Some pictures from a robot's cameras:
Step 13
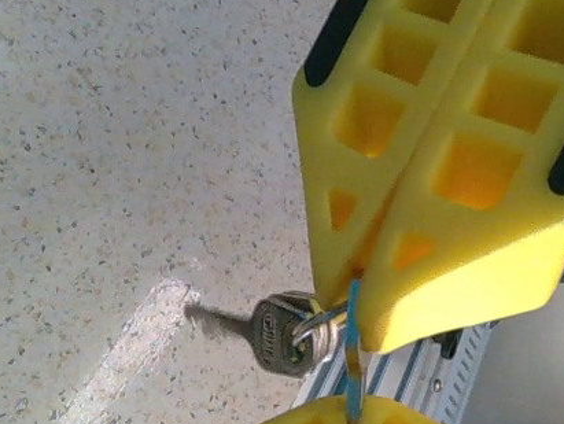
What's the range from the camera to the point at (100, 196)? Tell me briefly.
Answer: Roughly 25.0 cm from the viewpoint.
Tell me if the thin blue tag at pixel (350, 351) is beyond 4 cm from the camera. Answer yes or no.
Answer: yes
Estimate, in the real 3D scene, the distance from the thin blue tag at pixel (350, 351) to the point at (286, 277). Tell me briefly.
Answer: I'd say 23.9 cm.
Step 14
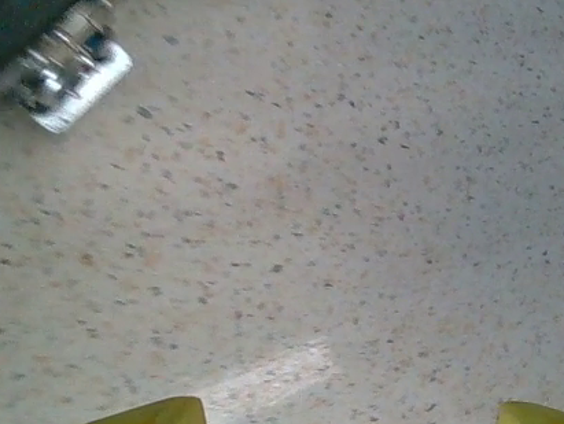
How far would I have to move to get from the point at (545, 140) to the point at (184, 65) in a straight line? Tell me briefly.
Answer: Just about 19.1 cm.
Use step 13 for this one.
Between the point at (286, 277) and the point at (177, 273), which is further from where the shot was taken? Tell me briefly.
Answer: It would be the point at (286, 277).
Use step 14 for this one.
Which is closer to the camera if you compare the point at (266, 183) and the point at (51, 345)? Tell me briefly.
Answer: The point at (51, 345) is nearer the lens.
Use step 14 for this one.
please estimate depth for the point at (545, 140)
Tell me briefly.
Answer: The depth is 27.1 cm.
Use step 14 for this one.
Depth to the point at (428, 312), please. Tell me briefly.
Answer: I'd say 24.5 cm.
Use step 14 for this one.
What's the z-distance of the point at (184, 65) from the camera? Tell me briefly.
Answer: It's 19.1 cm away.
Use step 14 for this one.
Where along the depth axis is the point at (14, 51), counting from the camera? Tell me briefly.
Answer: Around 9.4 cm.
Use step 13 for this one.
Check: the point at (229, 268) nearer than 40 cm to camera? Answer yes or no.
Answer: yes
